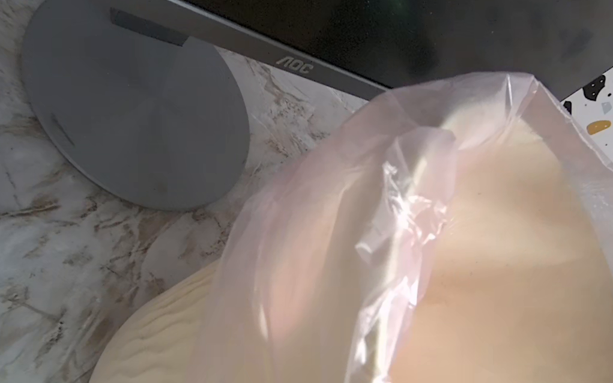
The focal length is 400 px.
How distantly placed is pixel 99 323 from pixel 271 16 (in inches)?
9.58

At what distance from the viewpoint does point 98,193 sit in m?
0.340

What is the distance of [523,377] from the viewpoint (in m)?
0.259

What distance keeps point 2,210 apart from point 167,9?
20.2cm

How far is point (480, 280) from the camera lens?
10.43 inches

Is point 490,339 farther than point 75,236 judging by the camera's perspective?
No

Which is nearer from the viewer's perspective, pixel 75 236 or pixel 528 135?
pixel 528 135

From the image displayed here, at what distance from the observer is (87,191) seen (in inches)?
13.24

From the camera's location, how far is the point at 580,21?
292mm

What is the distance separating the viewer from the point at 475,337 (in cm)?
27.7

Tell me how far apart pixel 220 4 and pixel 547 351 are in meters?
0.275

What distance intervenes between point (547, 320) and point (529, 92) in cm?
17.0

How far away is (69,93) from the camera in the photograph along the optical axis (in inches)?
13.53

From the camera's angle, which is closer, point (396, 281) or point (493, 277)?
point (396, 281)

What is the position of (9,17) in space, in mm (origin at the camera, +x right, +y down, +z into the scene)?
(-221, -118, 344)

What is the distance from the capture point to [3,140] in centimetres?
31.2

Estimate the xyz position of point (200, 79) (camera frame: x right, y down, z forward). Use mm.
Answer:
(-104, -99, 432)

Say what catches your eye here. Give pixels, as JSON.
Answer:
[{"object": "clear liner", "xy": [387, 258]}]
